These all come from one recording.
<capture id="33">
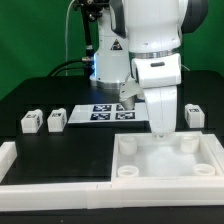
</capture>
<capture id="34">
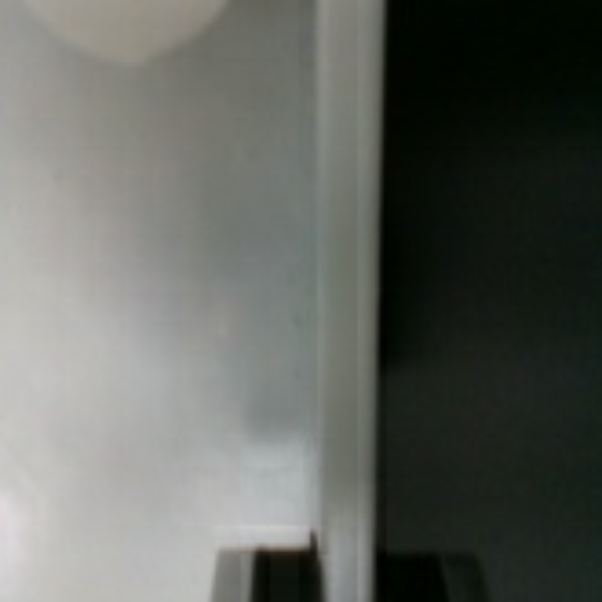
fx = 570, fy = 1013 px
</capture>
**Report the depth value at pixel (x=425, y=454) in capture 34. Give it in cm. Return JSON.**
{"answer_cm": 11.3}

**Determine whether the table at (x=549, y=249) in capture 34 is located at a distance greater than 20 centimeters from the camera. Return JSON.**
{"answer": false}

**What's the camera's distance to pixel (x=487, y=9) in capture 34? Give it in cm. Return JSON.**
{"answer_cm": 8.9}

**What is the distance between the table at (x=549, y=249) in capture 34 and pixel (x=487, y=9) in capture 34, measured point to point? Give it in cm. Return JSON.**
{"answer_cm": 2.6}

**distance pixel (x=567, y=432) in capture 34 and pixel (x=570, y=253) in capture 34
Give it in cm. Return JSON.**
{"answer_cm": 2.0}

